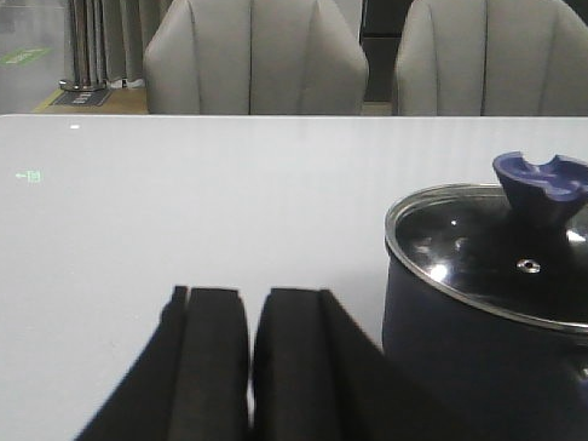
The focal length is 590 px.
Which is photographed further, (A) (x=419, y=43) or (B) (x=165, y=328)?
(A) (x=419, y=43)

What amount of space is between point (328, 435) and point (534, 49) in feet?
4.691

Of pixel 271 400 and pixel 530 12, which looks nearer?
pixel 271 400

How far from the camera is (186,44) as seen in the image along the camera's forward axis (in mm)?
1268

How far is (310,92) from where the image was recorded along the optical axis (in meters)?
1.329

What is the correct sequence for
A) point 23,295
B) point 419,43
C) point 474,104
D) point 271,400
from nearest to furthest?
point 271,400 < point 23,295 < point 419,43 < point 474,104

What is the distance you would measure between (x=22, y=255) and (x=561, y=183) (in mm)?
414

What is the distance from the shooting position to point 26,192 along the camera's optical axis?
60.9 centimetres

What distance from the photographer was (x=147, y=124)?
83.0 cm

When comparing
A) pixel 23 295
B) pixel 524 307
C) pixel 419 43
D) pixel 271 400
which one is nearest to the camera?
pixel 271 400

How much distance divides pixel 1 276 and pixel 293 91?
3.189ft

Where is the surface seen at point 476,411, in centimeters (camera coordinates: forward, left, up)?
(33.1, -9.6, -10.1)

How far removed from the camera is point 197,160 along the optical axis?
28.12 inches

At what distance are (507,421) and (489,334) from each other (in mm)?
53

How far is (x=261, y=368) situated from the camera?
97 mm

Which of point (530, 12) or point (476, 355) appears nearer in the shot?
point (476, 355)

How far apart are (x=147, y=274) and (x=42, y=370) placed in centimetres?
12.3

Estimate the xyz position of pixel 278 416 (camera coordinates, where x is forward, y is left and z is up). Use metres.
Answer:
(0.086, 0.002, -0.027)

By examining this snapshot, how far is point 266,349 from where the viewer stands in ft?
0.327

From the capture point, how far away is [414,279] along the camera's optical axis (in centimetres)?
33.0

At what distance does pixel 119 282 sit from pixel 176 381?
1.317 ft

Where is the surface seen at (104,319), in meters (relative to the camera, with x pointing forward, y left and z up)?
(0.425, 0.136, -0.071)

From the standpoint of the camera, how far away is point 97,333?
409 mm
